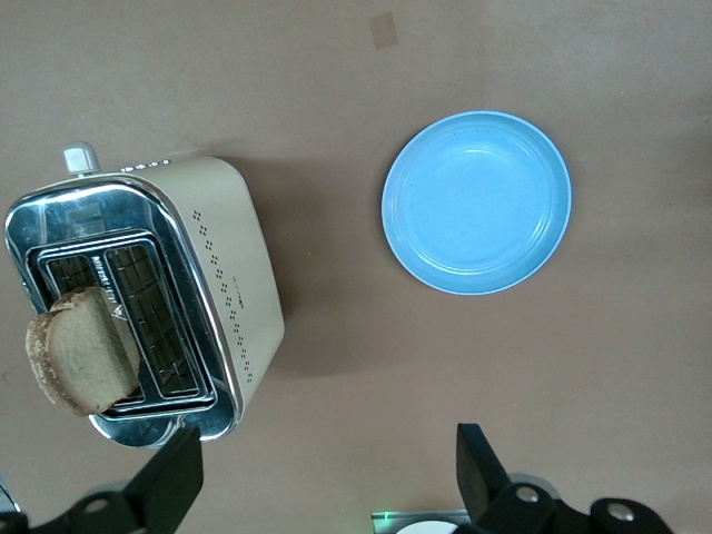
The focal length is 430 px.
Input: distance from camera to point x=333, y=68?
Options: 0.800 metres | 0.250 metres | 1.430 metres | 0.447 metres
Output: 0.447 metres
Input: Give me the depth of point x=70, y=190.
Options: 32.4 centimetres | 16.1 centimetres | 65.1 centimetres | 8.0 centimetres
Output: 32.4 centimetres
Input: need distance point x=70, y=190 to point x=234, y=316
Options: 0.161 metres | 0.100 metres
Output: 0.161 metres
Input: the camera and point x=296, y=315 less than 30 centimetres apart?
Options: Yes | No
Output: No
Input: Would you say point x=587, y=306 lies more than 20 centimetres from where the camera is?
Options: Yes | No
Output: Yes
